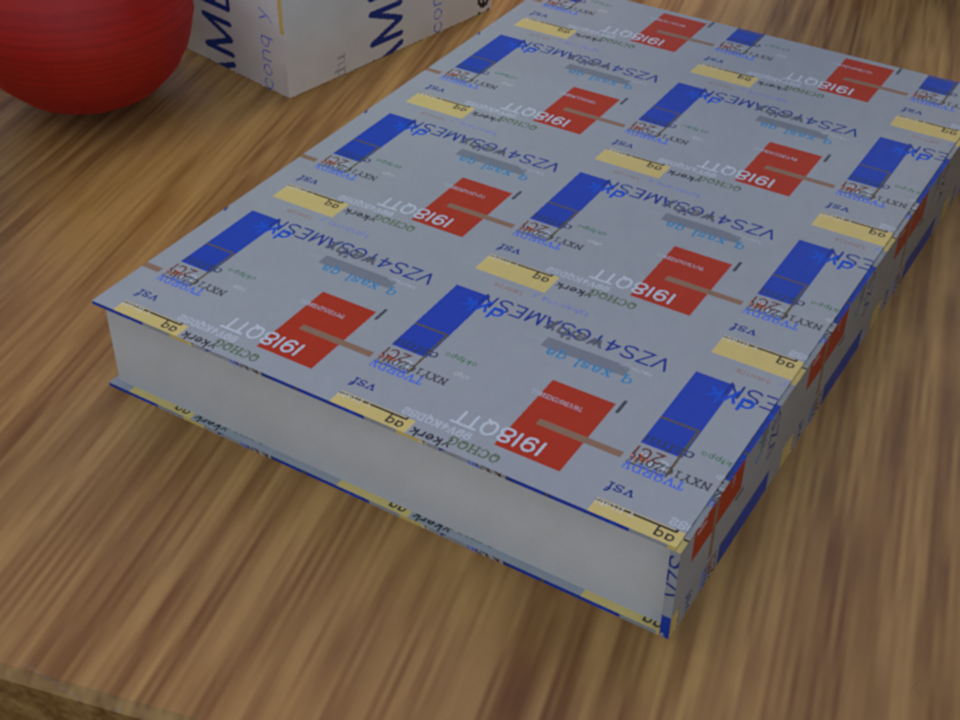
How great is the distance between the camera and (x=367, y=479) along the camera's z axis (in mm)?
284

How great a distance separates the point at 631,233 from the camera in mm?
323

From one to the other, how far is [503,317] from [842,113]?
13.3cm

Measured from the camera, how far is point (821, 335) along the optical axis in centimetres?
29.2

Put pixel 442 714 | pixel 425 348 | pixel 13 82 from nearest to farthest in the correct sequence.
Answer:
pixel 442 714 → pixel 425 348 → pixel 13 82

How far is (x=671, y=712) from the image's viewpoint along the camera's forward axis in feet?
0.800

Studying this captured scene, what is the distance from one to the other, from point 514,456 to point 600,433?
0.72 inches

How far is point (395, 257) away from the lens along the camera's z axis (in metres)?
0.314

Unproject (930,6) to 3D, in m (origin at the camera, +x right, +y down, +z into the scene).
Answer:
(0.161, -0.127, 0.486)

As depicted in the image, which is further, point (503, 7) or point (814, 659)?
point (503, 7)

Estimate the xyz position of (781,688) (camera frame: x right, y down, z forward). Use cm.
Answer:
(5.5, 6.0, 24.8)

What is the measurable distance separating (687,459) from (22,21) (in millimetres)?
232

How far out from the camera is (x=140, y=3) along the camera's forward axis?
0.384 meters

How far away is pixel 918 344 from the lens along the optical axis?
1.081ft

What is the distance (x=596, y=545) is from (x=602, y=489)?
11 millimetres

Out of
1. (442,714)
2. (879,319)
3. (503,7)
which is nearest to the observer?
(442,714)

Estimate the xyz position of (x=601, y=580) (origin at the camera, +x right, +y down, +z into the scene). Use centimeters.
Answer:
(2.3, 4.2, 26.1)

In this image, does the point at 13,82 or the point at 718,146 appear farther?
the point at 13,82

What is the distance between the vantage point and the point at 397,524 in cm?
28.0

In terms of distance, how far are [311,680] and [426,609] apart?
27mm

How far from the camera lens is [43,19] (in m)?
0.375

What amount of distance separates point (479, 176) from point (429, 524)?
0.103 metres
